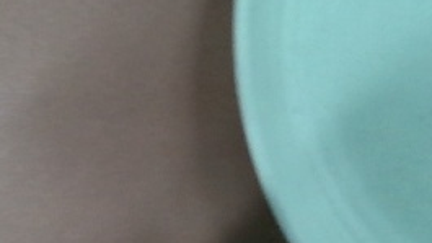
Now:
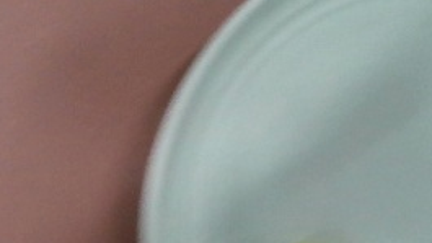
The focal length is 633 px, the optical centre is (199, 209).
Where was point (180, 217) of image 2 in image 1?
[282, 89]
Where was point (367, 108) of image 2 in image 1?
out of view
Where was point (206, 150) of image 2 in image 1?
out of view
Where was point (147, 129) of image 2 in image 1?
out of view
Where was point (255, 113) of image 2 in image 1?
out of view
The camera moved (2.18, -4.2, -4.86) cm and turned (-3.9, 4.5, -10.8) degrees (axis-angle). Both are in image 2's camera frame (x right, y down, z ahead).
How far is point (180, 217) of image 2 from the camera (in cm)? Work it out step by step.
In image 1: (282, 89)
Lens distortion: small
Without the rotation = (282, 89) rotated by (3.9, -4.5, 10.8) degrees = (258, 58)
Shift in y = 58 - 217 = -159 px
Pixels from centre = 58 - 209 = -151 px
Depth = (focal length * move down - pixels from centre * move ahead) / shift = (633 * (-4.2) - (-151) * (-4.86)) / (-159) = (-2658.6 - 733.86) / (-159) = -3392.46 / (-159) = 21.3 cm
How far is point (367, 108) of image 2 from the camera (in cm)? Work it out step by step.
In image 1: out of view, so can't triangulate
Depth by eye ≈ 22.2 cm
